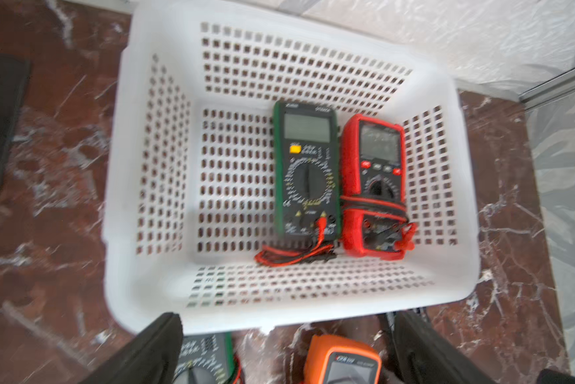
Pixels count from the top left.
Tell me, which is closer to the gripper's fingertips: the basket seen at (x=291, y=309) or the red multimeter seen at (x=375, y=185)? The basket
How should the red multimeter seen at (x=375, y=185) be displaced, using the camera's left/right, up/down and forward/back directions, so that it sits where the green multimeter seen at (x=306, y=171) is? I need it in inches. Left by 3.3 inches, then up by 0.6 inches, then forward by 0.1 inches
